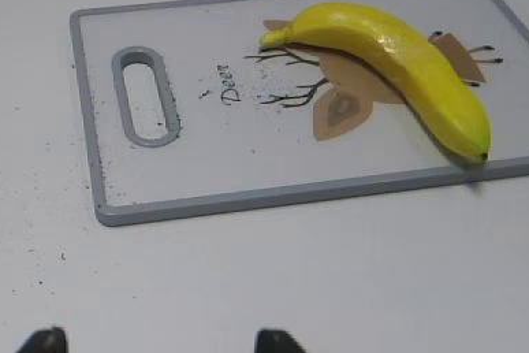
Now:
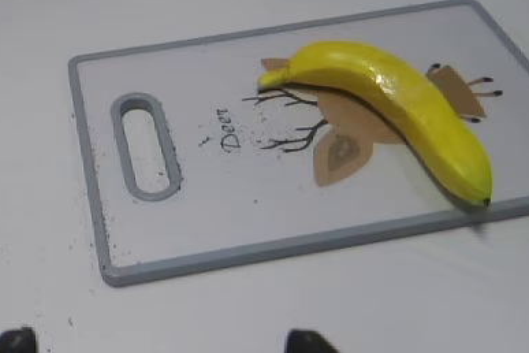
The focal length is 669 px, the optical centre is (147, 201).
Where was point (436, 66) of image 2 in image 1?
[438, 33]
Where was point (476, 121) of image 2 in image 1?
[476, 85]
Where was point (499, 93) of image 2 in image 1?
[500, 61]
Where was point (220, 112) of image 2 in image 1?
[221, 68]
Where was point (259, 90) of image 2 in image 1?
[260, 49]
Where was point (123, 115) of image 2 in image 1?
[124, 68]
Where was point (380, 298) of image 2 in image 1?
[375, 248]
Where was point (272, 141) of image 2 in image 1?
[272, 97]
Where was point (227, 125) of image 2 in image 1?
[228, 80]
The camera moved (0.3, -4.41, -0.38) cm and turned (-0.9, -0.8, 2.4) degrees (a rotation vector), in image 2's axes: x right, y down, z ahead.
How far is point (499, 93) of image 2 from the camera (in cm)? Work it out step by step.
Same point in image 1: (500, 61)
Lens distortion: small
With the camera's turn undone = (500, 61) rotated by (0.9, 0.8, -2.4) degrees = (507, 34)
Disparity in y = 34 - 93 = -59 px
Pixels from centre = 34 - 201 = -167 px
Depth = (focal length · move down - pixels from centre · move ahead) / disparity = (669 · (-4.41) - (-167) · (-0.38)) / (-59) = (-2950.29 - 63.46) / (-59) = -3013.75 / (-59) = 51.1 cm
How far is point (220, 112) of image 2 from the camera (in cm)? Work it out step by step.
Same point in image 1: (221, 68)
Lens distortion: small
With the camera's turn undone = (221, 68) rotated by (0.9, 0.8, -2.4) degrees = (225, 54)
Disparity in y = 54 - 112 = -58 px
Pixels from centre = 54 - 201 = -147 px
Depth = (focal length · move down - pixels from centre · move ahead) / disparity = (669 · (-4.41) - (-147) · (-0.38)) / (-58) = (-2950.29 - 55.86) / (-58) = -3006.15 / (-58) = 51.8 cm
